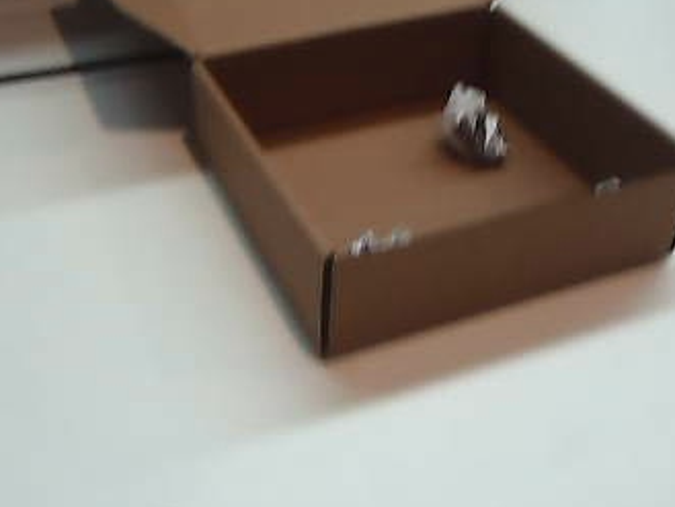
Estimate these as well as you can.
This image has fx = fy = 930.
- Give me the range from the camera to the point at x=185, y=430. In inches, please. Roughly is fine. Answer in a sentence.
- The camera is 16 inches from the point at x=185, y=430.
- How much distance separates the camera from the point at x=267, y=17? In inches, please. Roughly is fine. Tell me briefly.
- Around 22 inches.
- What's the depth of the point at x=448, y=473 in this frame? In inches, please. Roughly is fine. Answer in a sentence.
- I'd say 16 inches.
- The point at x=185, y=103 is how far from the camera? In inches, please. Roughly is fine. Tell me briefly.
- About 23 inches from the camera.
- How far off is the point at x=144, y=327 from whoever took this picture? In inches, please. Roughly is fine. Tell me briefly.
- About 18 inches.
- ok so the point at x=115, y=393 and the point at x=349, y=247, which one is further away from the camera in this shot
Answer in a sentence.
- It's the point at x=349, y=247.
